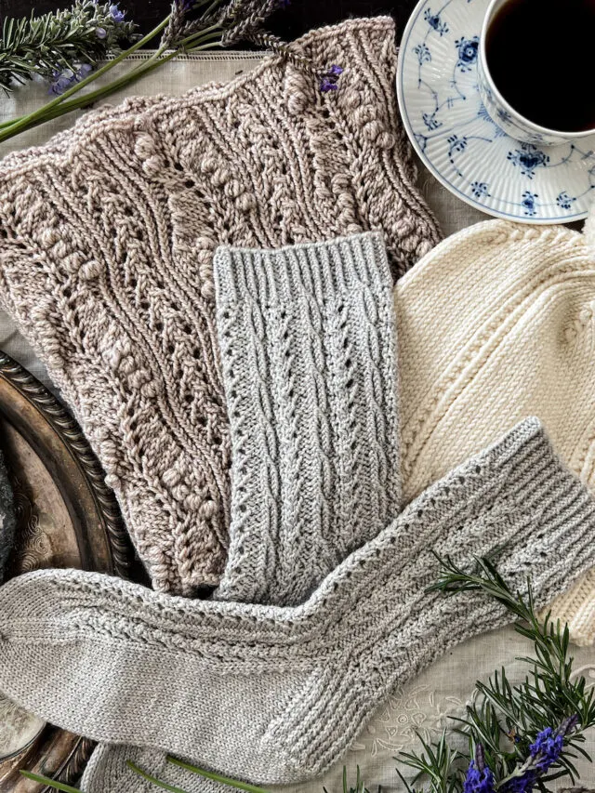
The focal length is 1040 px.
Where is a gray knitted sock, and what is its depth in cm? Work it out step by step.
Pixel: (297, 429)
Edges: (199, 782), (352, 238)
Apparent size = √((352 − 199)² + (782 − 238)²) = 565 px
Actual size ≈ 29.5 cm
Depth = focal length × actual size ÷ apparent size = 1040 × 29.5 ÷ 565 = 54.3 cm
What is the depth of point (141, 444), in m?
0.54
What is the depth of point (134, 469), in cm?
54.5
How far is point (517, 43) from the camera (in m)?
0.54
